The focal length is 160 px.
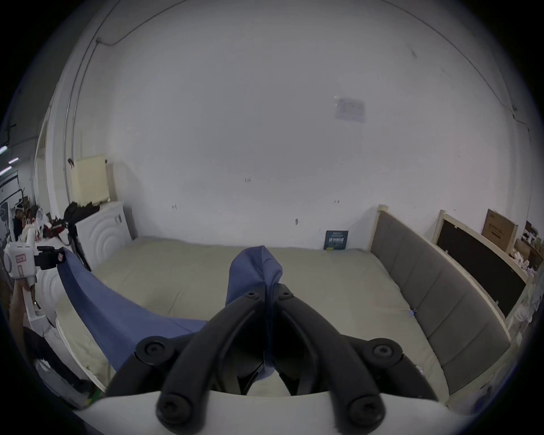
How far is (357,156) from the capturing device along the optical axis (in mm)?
925

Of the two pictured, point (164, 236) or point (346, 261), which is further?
point (164, 236)

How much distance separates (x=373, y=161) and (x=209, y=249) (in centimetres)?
131.0

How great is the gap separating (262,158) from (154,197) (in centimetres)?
102.7

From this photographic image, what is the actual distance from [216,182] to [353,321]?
1152 millimetres

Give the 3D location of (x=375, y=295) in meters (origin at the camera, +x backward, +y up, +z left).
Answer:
(-0.630, -0.386, -0.510)

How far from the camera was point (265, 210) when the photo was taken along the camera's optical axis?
44.25 inches

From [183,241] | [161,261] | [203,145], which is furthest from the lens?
[183,241]

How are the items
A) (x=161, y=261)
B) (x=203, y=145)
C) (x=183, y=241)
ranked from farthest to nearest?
(x=183, y=241) > (x=203, y=145) > (x=161, y=261)

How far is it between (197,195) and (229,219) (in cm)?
30.9

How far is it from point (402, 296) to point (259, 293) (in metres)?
0.879

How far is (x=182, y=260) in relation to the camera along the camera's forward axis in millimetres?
939

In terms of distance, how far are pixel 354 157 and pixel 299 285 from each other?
0.865m

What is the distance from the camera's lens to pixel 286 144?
95.8 cm

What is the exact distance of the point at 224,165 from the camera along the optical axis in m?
1.043

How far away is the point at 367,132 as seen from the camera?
857 millimetres

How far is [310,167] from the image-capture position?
993 mm

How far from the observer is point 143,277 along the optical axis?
71.9cm

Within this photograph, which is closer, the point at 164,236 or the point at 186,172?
the point at 186,172

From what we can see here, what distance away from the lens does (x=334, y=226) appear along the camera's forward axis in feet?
3.645

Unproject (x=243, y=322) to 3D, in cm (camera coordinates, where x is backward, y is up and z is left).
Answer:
(-6.6, -5.0, 1.4)

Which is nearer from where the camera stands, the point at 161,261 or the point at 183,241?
the point at 161,261

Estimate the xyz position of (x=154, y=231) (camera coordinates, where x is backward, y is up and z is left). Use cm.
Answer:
(-130.8, -13.1, 115.0)
